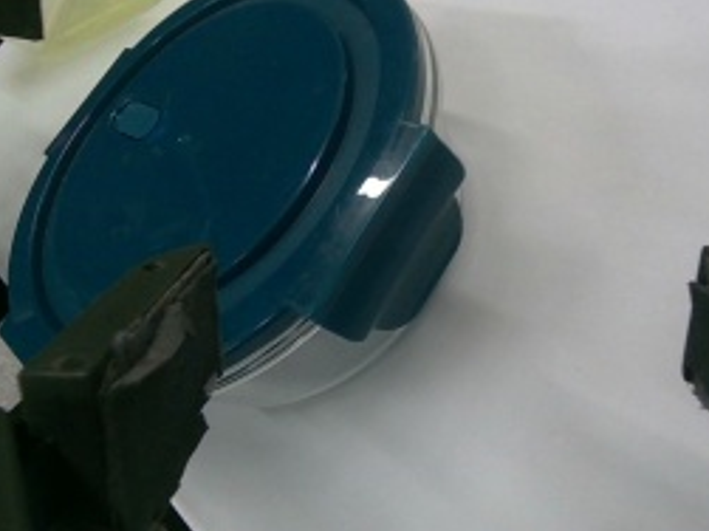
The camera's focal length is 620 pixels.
1. The point at (532, 156) is how far from the point at (405, 394)? [inches] Reply in plain English.
distance from the point at (405, 394) to the point at (532, 156) is roughly 3.5 in
2. Tell me the distance between the point at (498, 40) and the point at (405, 430). [inches] Reply in plain English.
The distance from the point at (498, 40) to the point at (405, 430) is 5.9 in.
3. Could you estimate how far the point at (405, 394) is from the camera? [inches] Reply in plain English.
Seen from the camera, the point at (405, 394) lies at a depth of 7.4 in.
4. how far is it the point at (653, 88) to the point at (512, 422)
[inches] Reply in plain English.
The distance of the point at (653, 88) from the point at (512, 422) is about 4.5 in.
5. checking depth order, the point at (620, 481) or the point at (653, 88) nearer the camera? Reply in plain English.
Of the point at (620, 481) and the point at (653, 88), nearest the camera position is the point at (620, 481).
6. What distance is the point at (498, 40) from the camera at? [inches] Reply in plain English.
The distance from the camera to the point at (498, 40) is 9.1 in.
7. Compute the depth of the point at (512, 422) in camera coordinates. [inches] Reply in plain English.
The estimated depth of the point at (512, 422) from the camera is 6.6 in.
